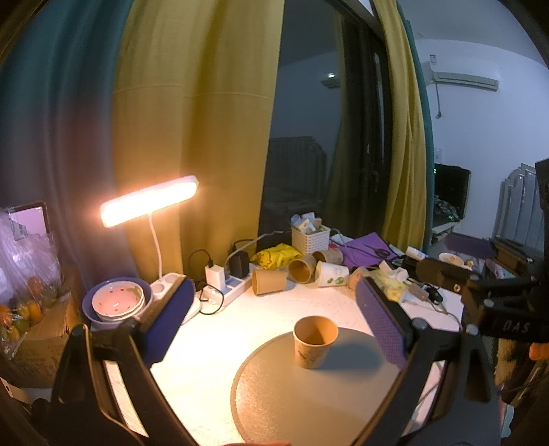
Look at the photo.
Compute the depth of pixel (359, 278) in camera coordinates. Reply in plain English.
Looks like 48.3cm.
Compute the depth of pixel (347, 49) in camera coordinates. Reply in plain English.
Looks like 95.6cm.
Compute the depth of pixel (444, 147) in camera coordinates. Reply in plain English.
Looks like 137.8cm.
Compute the depth of pixel (323, 254) in camera coordinates. Reply in plain English.
Looks like 59.2cm.
Compute the depth of pixel (396, 351) in camera coordinates. Reply in plain English.
Looks like 6.4cm.
Compute the depth of pixel (351, 114) in camera coordinates. Reply in plain English.
Looks like 109.5cm.
